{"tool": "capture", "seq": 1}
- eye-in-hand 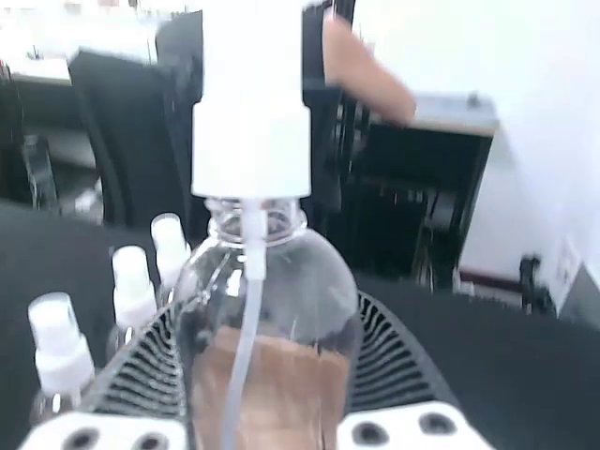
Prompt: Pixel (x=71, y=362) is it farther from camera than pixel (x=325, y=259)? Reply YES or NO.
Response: YES

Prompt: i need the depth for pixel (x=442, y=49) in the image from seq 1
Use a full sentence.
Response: The depth of pixel (x=442, y=49) in the image from seq 1 is 57.4 inches.

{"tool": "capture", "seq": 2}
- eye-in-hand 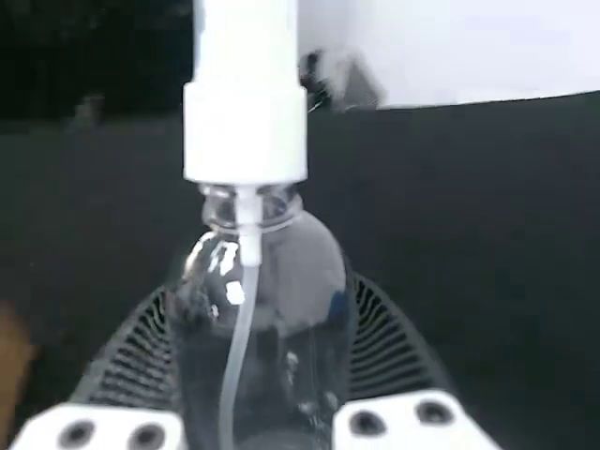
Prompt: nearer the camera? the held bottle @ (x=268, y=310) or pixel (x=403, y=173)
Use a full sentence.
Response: In the comparison between the held bottle @ (x=268, y=310) and pixel (x=403, y=173), the closer to the camera is the held bottle @ (x=268, y=310).

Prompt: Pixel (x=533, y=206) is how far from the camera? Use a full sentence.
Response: The distance from the camera to pixel (x=533, y=206) is 11.1 inches.

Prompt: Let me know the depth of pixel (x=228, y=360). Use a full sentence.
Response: From the lens, pixel (x=228, y=360) is about 3.8 inches away.

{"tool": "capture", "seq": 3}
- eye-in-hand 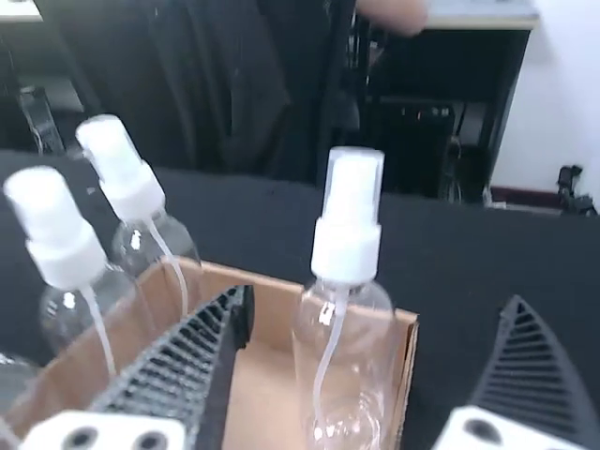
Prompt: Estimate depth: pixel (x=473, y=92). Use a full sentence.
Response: In this image, the depth of pixel (x=473, y=92) is roughly 54.0 inches.

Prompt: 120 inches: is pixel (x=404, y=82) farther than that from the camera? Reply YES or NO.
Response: NO

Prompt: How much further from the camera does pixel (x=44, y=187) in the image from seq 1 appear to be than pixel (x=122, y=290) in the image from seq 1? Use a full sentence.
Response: Along the optical axis, pixel (x=44, y=187) in the image from seq 1 lies beyond pixel (x=122, y=290) in the image from seq 1 by 65.5 inches.

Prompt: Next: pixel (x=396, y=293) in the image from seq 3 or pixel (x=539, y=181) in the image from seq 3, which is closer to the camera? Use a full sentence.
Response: Out of pixel (x=396, y=293) in the image from seq 3 and pixel (x=539, y=181) in the image from seq 3, closest to the camera is pixel (x=396, y=293) in the image from seq 3.

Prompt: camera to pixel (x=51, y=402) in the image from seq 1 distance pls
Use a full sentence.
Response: Relative to the camera, pixel (x=51, y=402) in the image from seq 1 sits at a depth of 8.4 inches.

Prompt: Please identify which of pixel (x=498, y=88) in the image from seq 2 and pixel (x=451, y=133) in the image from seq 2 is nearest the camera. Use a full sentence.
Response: Of pixel (x=498, y=88) in the image from seq 2 and pixel (x=451, y=133) in the image from seq 2, the lower depth value goes to pixel (x=451, y=133) in the image from seq 2.

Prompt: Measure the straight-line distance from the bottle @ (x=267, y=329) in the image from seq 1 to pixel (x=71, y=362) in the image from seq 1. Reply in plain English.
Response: Straight-line distance, the bottle @ (x=267, y=329) in the image from seq 1 to pixel (x=71, y=362) in the image from seq 1: 6.3 inches.

